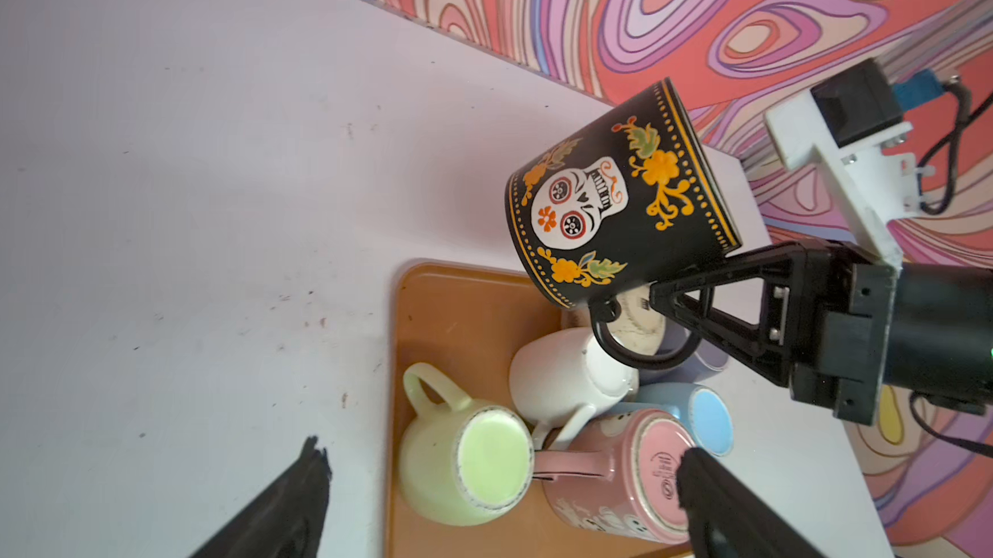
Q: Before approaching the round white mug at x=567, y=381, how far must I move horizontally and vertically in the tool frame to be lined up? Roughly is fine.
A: Right: 5cm, then down: 14cm.
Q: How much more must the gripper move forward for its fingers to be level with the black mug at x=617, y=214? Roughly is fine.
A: 14cm.
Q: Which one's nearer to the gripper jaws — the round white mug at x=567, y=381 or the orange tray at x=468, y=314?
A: The round white mug.
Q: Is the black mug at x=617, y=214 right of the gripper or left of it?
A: Right.
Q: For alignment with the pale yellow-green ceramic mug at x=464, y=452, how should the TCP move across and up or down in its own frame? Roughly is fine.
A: Left: 2cm, then down: 12cm.
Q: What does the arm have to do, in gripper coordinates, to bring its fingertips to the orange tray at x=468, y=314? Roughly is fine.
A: Left: 3cm, then down: 14cm, then forward: 26cm.
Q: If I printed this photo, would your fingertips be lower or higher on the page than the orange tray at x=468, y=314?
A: Lower.
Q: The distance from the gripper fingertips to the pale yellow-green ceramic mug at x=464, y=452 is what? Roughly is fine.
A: 16cm.
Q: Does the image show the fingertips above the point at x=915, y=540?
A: Yes.
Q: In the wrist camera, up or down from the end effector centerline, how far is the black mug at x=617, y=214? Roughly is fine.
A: Up: 1cm.
